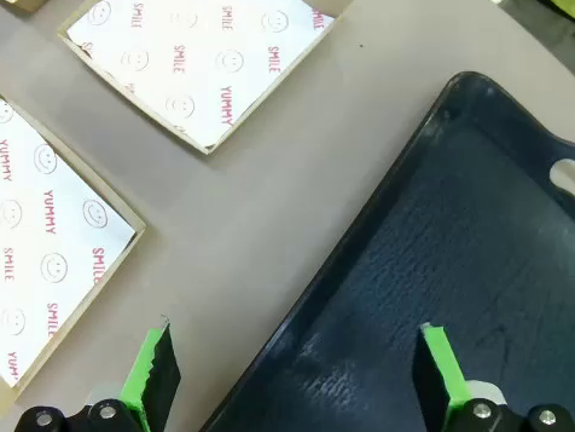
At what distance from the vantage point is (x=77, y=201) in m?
0.23

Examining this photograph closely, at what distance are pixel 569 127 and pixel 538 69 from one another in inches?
2.14

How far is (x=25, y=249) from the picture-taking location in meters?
0.23

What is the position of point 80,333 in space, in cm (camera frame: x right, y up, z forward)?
(-12.1, -6.8, 23.0)

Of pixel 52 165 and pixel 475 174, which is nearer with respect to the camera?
pixel 52 165

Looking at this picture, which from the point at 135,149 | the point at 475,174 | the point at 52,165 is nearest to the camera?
the point at 52,165

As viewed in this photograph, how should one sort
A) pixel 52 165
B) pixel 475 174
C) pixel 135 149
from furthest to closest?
pixel 475 174 → pixel 135 149 → pixel 52 165

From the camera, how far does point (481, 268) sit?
0.27 meters

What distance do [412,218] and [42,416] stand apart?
0.752 feet

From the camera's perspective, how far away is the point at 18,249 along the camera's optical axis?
0.761 feet

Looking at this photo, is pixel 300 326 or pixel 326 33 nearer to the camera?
pixel 300 326

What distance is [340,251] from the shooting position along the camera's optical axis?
23.8 cm

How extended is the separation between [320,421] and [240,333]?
70 millimetres

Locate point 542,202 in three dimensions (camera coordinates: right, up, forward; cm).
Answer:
(18.6, 1.0, 28.2)

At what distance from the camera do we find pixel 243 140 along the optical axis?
26.3cm

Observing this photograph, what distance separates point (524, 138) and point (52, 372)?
344mm

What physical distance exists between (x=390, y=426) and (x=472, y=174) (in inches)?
6.72

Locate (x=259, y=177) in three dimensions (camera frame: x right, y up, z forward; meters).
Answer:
(-0.017, 0.023, 0.260)

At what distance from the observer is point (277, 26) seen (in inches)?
10.98

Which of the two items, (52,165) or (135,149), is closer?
(52,165)

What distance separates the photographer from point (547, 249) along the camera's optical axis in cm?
27.6

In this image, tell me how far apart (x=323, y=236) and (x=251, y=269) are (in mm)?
46

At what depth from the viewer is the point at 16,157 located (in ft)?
0.73
